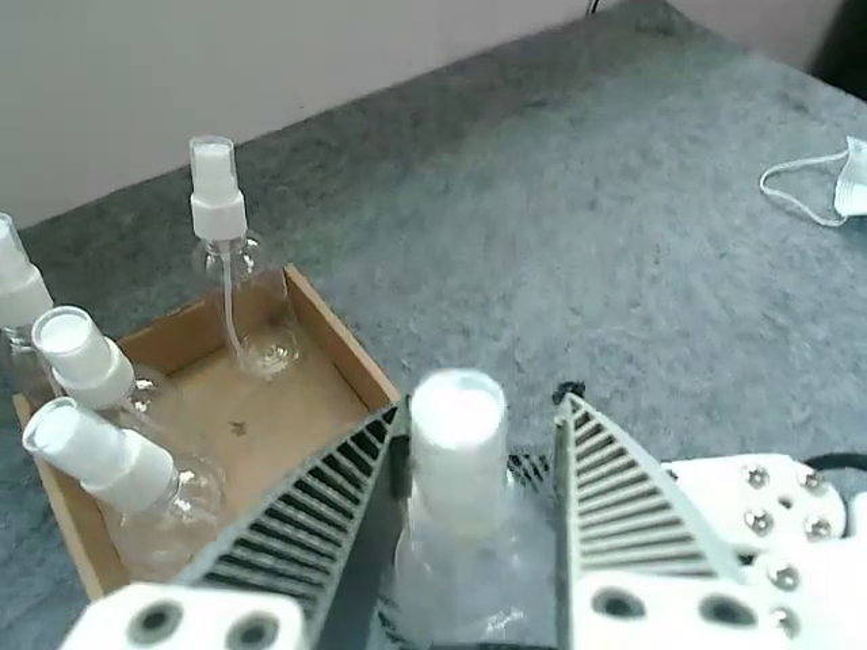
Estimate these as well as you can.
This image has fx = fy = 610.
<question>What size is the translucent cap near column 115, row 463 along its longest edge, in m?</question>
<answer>about 0.047 m</answer>
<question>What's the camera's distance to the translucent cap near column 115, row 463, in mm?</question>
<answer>about 188 mm</answer>
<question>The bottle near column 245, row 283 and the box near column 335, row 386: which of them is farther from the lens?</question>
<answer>the box</answer>
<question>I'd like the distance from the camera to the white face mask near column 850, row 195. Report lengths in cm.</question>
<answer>about 45.2 cm</answer>
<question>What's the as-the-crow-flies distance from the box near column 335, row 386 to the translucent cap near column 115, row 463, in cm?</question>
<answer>about 16.7 cm</answer>
